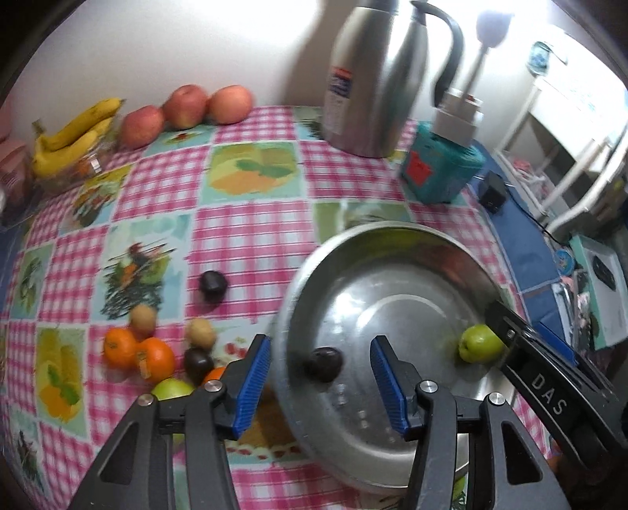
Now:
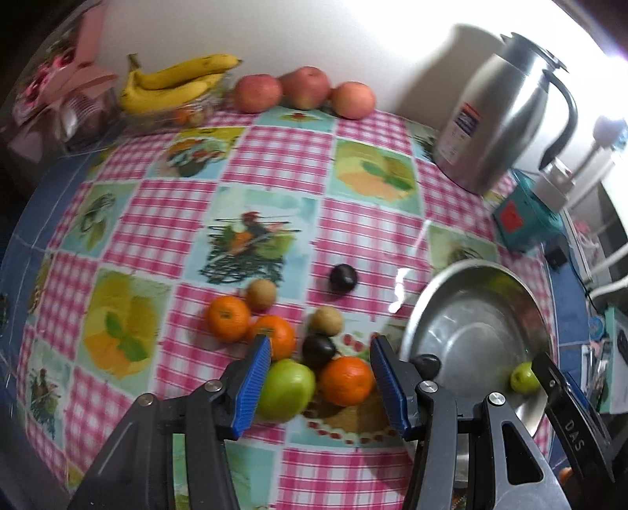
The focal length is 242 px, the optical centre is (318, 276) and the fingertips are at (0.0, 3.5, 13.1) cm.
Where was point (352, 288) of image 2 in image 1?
[224, 293]
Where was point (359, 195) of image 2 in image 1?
[232, 196]
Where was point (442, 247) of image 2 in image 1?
[332, 223]
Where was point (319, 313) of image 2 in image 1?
[190, 327]
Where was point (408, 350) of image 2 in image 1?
[283, 348]
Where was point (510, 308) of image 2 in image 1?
[436, 268]
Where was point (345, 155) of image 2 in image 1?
[220, 161]
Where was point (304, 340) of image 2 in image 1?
[184, 357]
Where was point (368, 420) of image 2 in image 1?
[274, 432]
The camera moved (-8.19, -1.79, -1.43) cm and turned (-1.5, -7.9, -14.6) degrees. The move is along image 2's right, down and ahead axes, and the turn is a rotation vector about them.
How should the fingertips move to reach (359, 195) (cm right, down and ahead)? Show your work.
Same point in image 1: (232, 196)
Lens distortion: too large to triangulate
Depth by eye ≈ 26.3 cm
Right of the camera ≈ 4.7 cm
Down from the camera ≈ -9.3 cm
From the fingertips = (right, down, depth) - fingertips = (4.7, -9.3, 26.3) - (0.0, 3.5, 13.1) = (4.7, -12.8, 13.2) cm
Between the fingers? no
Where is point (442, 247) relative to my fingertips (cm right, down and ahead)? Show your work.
Same point in image 1: (332, 223)
Lens distortion: too large to triangulate
Depth by eye ≈ 25.1 cm
Right of the camera ≈ 14.4 cm
Down from the camera ≈ -3.3 cm
From the fingertips = (right, down, depth) - fingertips = (14.4, -3.3, 25.1) - (0.0, 3.5, 13.1) = (14.4, -6.8, 12.0) cm
Between the fingers? no
